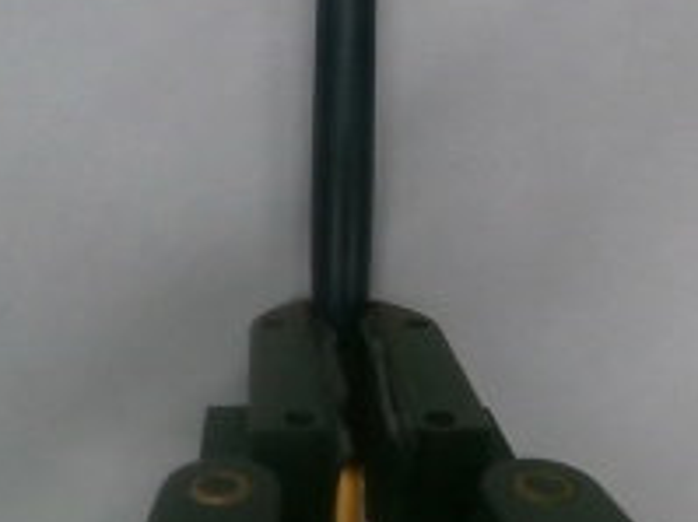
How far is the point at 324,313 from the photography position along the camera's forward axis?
92 mm

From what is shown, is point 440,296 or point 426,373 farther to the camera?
point 440,296

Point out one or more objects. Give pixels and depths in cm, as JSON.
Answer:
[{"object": "pen", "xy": [341, 124], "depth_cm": 9.9}]

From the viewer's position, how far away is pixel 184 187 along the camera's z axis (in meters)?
0.102

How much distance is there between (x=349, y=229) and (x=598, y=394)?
50 mm

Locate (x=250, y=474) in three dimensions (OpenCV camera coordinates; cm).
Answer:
(-0.9, 2.0, 6.9)

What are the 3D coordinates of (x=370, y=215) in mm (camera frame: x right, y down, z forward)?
(2, -6, 102)

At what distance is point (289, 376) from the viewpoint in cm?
7.7

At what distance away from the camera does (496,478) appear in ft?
0.241

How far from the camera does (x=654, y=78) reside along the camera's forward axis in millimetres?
113

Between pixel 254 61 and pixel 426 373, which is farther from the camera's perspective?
pixel 254 61

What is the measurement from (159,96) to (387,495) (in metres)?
0.059

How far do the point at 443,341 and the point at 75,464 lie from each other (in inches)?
2.24

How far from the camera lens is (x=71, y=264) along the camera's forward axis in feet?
0.331

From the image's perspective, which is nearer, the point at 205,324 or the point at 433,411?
the point at 433,411

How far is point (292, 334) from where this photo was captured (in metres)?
0.084

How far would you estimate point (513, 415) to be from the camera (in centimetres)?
11.5

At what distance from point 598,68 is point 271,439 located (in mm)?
72
